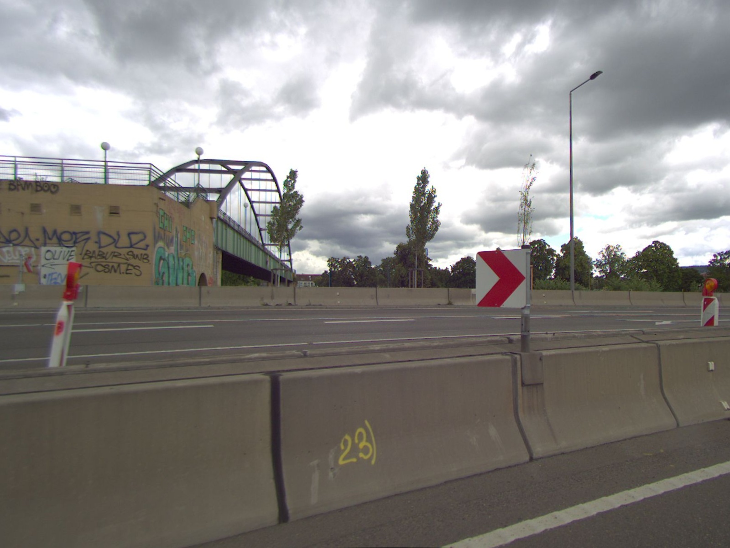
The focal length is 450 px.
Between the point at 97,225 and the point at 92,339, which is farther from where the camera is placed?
the point at 97,225

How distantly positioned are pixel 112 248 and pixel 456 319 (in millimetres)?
13448

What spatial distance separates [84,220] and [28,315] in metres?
15.0

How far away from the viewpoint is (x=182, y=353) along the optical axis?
775 cm

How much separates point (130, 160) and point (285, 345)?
44.0 feet

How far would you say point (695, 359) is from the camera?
189 inches

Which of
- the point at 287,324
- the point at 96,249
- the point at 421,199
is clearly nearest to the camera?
the point at 287,324

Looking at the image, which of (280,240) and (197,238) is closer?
(280,240)

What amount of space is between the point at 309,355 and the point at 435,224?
52.9 feet

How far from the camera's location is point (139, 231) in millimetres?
18084

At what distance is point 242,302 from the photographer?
17.5 meters

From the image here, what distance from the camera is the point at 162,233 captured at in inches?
770

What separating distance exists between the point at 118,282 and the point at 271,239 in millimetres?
6493

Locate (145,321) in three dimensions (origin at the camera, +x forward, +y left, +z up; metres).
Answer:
(12.03, 5.64, -1.18)

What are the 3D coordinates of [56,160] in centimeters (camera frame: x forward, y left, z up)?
(1796, 1162, 412)

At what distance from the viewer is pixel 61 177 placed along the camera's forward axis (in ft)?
59.1

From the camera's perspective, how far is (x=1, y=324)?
4.78 metres

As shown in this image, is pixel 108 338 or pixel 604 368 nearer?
pixel 604 368

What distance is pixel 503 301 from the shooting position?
3.93 meters

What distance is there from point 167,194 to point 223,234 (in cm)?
1392

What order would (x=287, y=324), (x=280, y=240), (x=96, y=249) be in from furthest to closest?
(x=280, y=240) > (x=96, y=249) > (x=287, y=324)

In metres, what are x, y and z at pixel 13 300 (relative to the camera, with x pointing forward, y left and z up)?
(4.89, 3.59, -0.26)

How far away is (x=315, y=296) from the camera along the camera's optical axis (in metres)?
18.7
